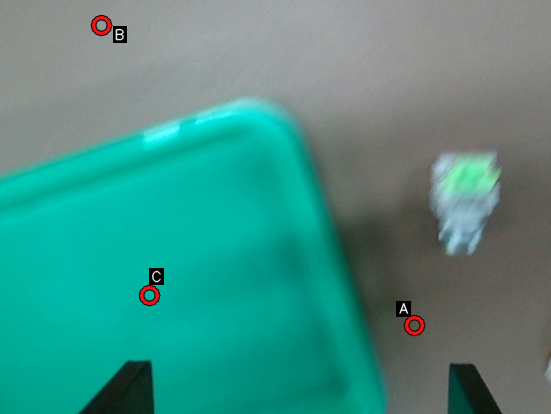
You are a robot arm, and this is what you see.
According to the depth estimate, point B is 13.3 inches from the camera.
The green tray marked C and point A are 8.0 inches apart.
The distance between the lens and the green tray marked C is 15.3 inches.
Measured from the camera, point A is 15.2 inches away.
